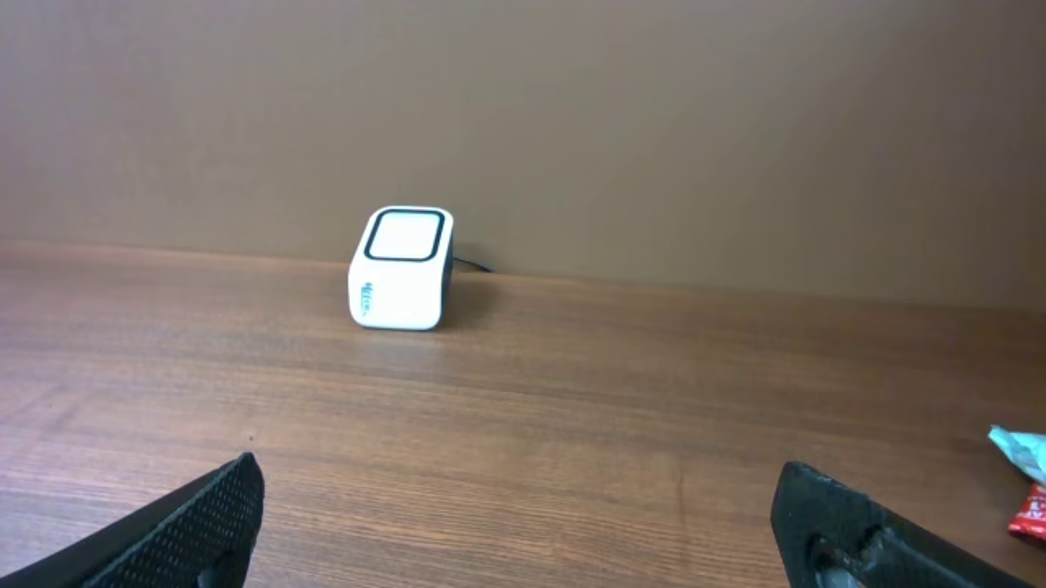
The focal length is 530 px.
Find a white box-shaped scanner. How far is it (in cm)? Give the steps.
Location: (404, 252)
Endpoints: (350, 265), (450, 269)
Apparent span = √((450 - 350)² + (269 - 265)²) = 100 px
Actual span ≈ 9.4 cm
Depth = focal length · actual span / apparent span = 530 · 9.4 / 100 = 49.8 cm
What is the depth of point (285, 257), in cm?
67.3
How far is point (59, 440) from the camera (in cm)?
36.7
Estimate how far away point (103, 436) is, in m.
0.37
